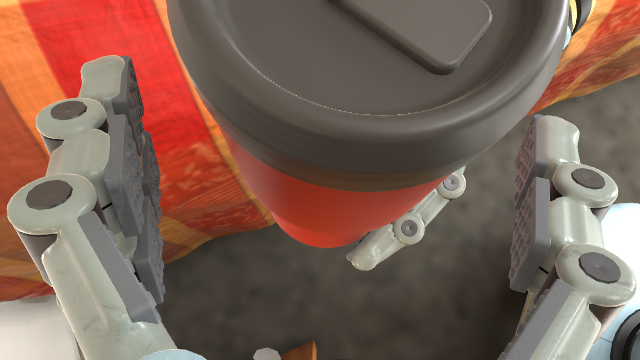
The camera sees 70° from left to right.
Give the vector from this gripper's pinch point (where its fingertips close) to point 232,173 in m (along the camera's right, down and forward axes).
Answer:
(-0.125, 0.007, 0.481)

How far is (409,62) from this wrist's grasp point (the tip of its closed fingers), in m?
0.058

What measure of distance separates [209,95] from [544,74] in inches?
2.41

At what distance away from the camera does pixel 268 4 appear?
3.58 inches

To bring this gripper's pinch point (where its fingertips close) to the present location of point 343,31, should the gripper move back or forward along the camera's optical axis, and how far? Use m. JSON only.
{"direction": "back", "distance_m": 0.055}

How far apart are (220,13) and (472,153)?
0.179 ft

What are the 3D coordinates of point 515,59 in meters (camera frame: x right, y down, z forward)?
(0.035, -0.021, 0.081)

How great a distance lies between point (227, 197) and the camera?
68.5 centimetres

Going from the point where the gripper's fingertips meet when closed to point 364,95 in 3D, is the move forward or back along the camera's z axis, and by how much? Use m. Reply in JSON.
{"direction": "back", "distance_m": 0.059}

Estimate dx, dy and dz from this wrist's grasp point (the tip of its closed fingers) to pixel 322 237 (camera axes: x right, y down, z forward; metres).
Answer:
(-0.004, 0.042, 0.060)

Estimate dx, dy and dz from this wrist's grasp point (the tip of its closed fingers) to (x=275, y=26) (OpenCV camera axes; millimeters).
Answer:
(-14, -14, -55)

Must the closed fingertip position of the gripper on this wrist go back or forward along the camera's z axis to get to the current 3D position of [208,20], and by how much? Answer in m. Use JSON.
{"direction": "back", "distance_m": 0.065}

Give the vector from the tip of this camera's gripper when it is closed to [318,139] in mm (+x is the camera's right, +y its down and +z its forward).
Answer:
(-5, 9, -67)

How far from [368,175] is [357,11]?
0.032 metres

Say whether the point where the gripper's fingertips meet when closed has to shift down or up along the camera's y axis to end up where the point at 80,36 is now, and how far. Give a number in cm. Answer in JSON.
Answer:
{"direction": "up", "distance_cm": 13.2}

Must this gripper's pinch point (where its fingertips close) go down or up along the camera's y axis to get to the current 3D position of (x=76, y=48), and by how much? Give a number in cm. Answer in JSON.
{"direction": "up", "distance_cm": 11.9}

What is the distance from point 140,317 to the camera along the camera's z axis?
6.9cm

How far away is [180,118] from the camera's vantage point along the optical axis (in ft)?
1.699

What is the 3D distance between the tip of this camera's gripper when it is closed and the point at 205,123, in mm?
411

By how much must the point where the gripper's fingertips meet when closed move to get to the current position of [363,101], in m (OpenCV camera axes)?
(0.003, 0.001, -0.059)
